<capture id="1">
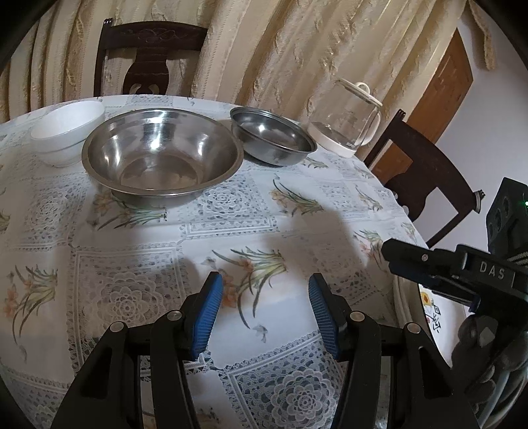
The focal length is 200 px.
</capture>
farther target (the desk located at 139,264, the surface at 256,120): The surface at 256,120.
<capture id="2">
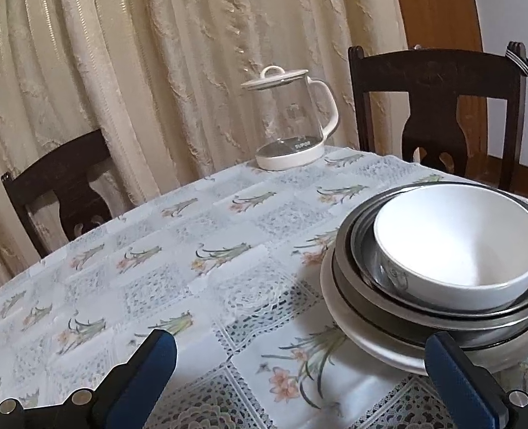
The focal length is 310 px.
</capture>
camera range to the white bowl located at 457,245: 191mm.
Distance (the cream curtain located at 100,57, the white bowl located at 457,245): 795mm.
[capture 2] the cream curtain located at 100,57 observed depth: 596mm.
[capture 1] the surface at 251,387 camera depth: 103mm.
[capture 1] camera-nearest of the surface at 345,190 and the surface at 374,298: The surface at 374,298.
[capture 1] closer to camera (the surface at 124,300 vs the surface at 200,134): The surface at 124,300.
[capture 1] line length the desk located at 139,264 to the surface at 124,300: 32mm.
